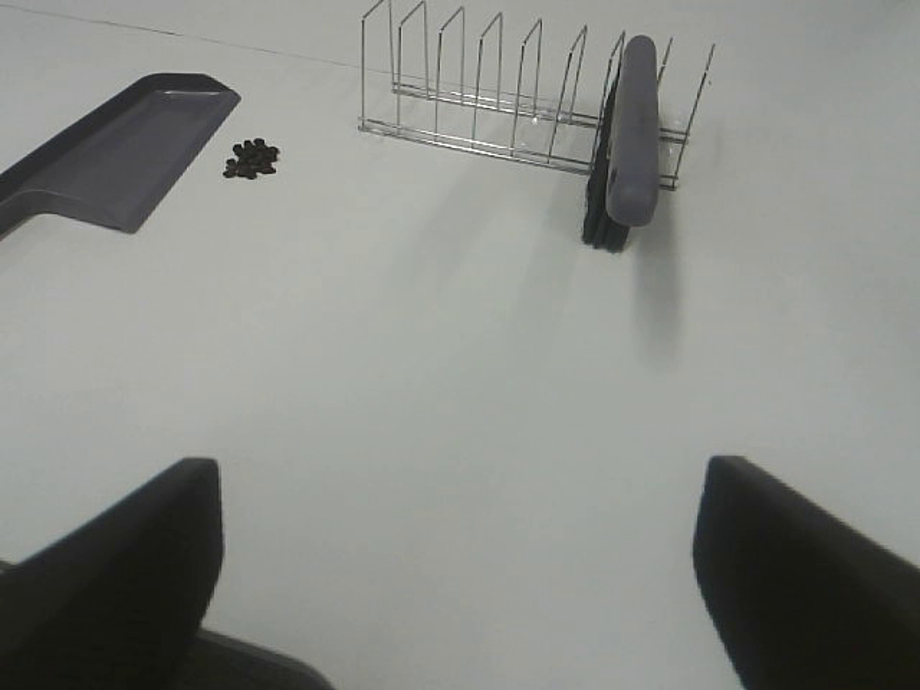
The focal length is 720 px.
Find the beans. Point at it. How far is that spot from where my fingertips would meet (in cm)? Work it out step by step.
Where the fingertips would meet: at (461, 507), depth: about 12.0 cm
Beans: at (253, 160), depth: about 62.5 cm
Ahead = object depth - fingertip depth = 62.5 - 12.0 = 50.5 cm
Right of the fingertips: about -17.9 cm
Down from the fingertips: about -17.0 cm
Straight-line distance = sqrt(ahead^2 + right^2 + down^2) = sqrt(50.5^2 + (-17.9)^2 + (-17.0)^2) = 56.2 cm
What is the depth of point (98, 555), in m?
0.09
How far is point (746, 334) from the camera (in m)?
0.51
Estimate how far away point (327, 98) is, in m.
0.71
